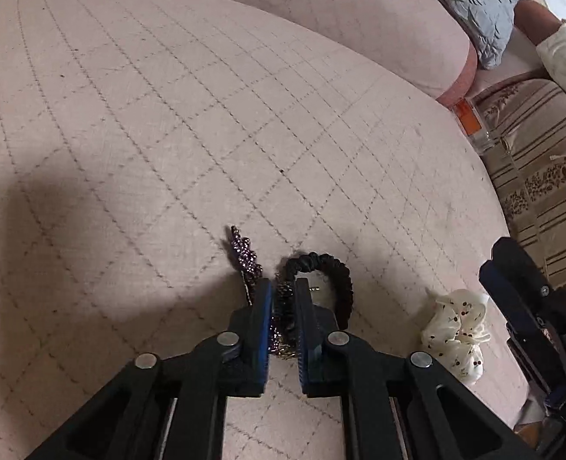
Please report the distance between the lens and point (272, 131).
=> 180 millimeters
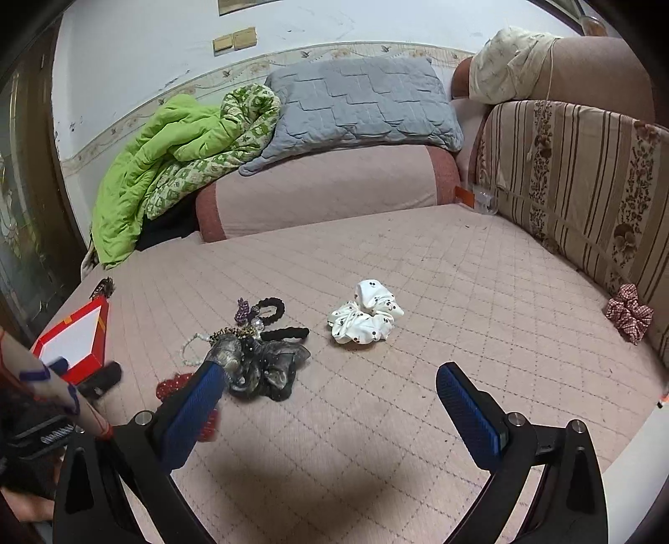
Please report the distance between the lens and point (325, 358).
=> 284 millimeters
